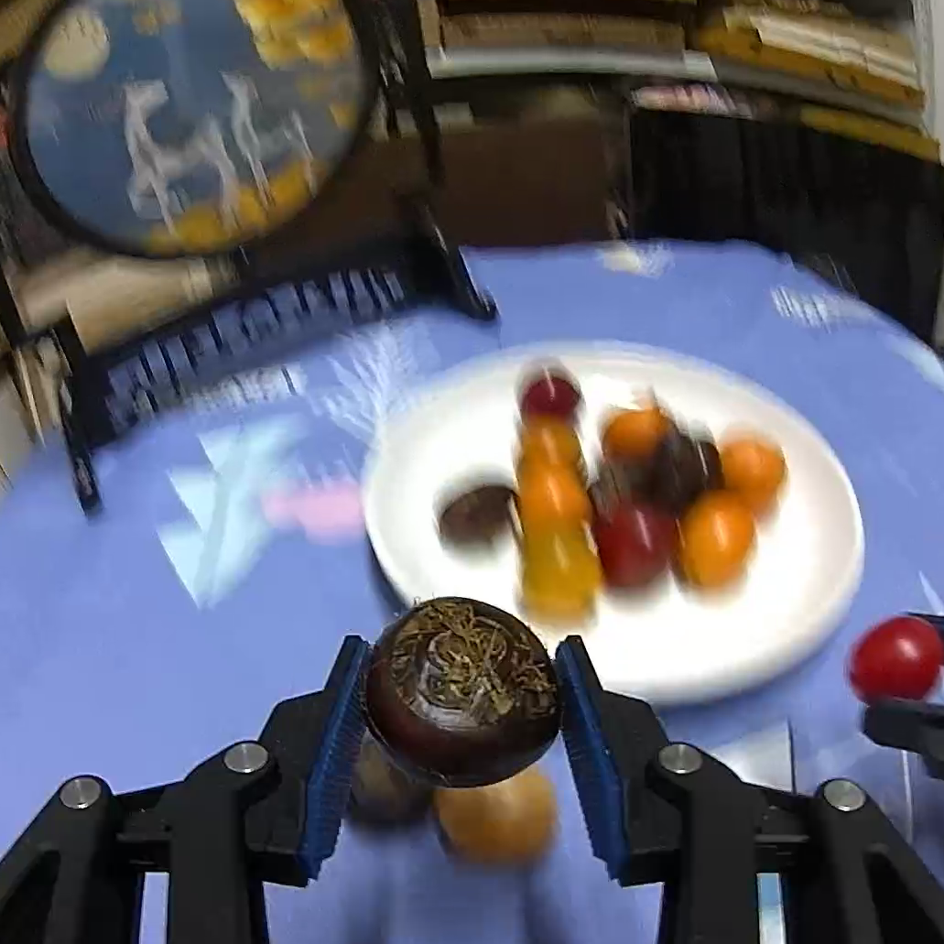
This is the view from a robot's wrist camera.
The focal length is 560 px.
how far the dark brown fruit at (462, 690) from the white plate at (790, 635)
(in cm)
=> 16.1
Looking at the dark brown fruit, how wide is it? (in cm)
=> 3.8
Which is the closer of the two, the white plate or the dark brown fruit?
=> dark brown fruit
